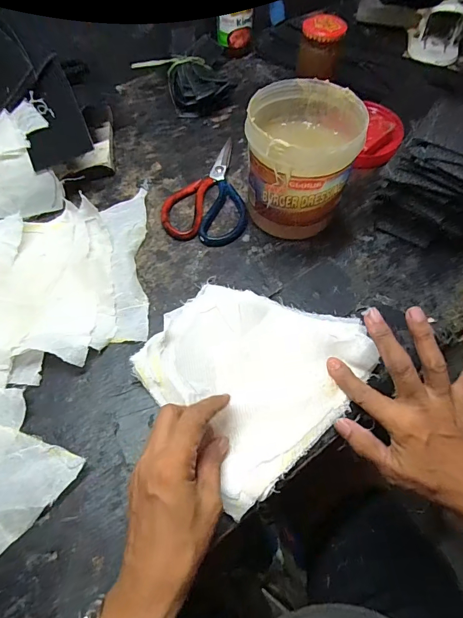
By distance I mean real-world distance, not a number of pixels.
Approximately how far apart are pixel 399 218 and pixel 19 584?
1.693 feet

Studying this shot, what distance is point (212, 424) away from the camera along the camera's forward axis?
0.32 metres

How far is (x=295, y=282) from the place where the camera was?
0.42 metres

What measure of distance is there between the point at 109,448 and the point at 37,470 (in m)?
0.06

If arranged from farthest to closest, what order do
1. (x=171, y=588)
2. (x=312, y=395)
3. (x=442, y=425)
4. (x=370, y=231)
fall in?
(x=370, y=231) > (x=312, y=395) > (x=442, y=425) > (x=171, y=588)

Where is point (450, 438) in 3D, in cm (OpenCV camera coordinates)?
(17.2, 10.2, 29.9)

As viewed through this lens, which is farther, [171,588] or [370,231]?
[370,231]

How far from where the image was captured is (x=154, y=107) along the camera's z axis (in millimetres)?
590

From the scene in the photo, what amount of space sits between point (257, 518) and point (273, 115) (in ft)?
2.78

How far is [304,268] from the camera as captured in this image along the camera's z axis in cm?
43.5

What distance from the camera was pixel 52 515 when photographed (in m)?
0.30

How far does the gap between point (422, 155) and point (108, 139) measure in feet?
1.30

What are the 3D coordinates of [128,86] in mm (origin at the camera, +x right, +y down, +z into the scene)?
(-169, -362, 618)

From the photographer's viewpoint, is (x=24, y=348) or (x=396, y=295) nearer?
(x=24, y=348)

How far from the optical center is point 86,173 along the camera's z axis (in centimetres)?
48.6

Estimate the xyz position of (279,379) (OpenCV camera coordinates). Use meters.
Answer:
(0.045, 0.066, 0.357)

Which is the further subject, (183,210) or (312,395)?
(183,210)

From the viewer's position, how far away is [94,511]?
1.001 ft

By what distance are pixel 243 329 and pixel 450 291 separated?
23.7 centimetres

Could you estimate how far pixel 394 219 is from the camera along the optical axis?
1.531ft

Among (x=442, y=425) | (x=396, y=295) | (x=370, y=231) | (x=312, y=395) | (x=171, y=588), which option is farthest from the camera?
(x=370, y=231)

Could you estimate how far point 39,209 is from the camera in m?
0.46

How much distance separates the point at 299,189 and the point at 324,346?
158mm
